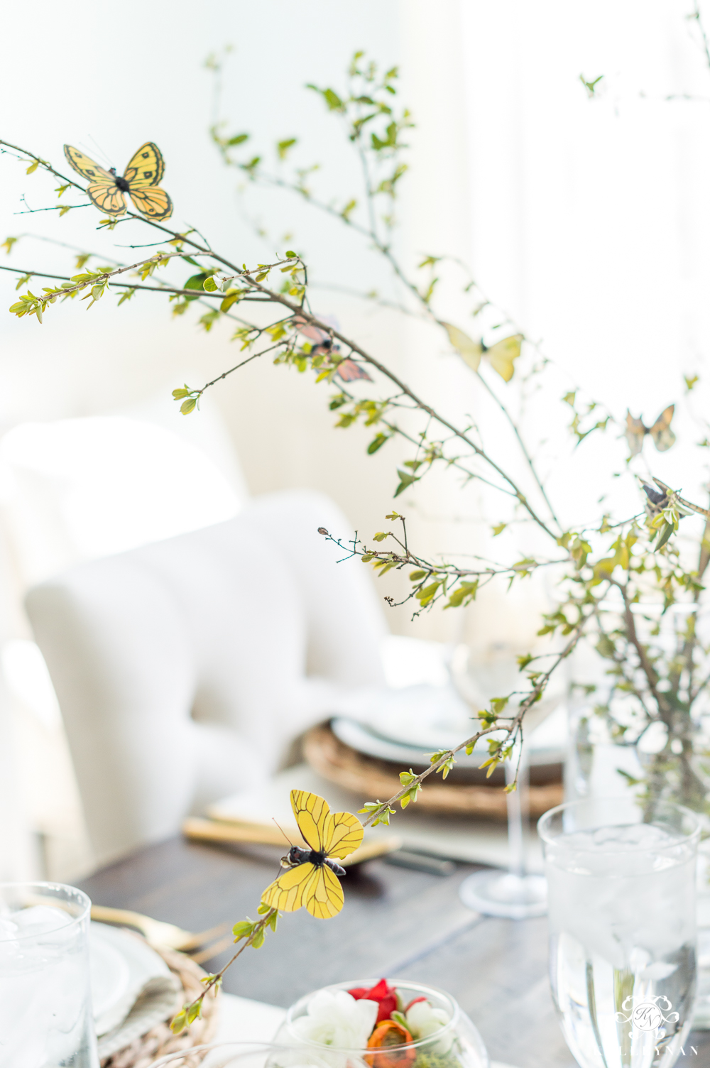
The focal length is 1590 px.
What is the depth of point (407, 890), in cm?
148.9
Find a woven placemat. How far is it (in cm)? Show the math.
Pixel: (432, 797)
Opposite edges: (303, 754), (553, 807)
Apparent span = √((553 − 303)² + (807 − 754)²) = 256 px
Actual span ≈ 26.5 cm
Depth = focal length × actual span / apparent span = 1590 × 26.5 / 256 = 164.6 cm
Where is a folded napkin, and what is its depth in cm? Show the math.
Pixel: (128, 987)
Opposite edges: (121, 928), (133, 1040)
Apparent span = √((133 − 121)² + (1040 − 928)²) = 113 px
Actual span ≈ 8.7 cm
Depth = focal length × actual span / apparent span = 1590 × 8.7 / 113 = 122.4 cm
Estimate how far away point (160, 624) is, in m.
1.94
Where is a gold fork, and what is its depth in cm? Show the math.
Pixel: (156, 928)
Opposite edges: (91, 912), (222, 934)
Apparent span = √((222 − 91)² + (934 − 912)²) = 133 px
Actual span ≈ 11.7 cm
Depth = focal length × actual span / apparent span = 1590 × 11.7 / 133 = 139.9 cm
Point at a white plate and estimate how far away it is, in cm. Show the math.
Pixel: (417, 753)
Opposite edges: (334, 734), (565, 743)
Apparent span = √((565 − 334)² + (743 − 734)²) = 231 px
Actual span ≈ 25.0 cm
Depth = focal length × actual span / apparent span = 1590 × 25.0 / 231 = 172.1 cm
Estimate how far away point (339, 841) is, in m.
0.97
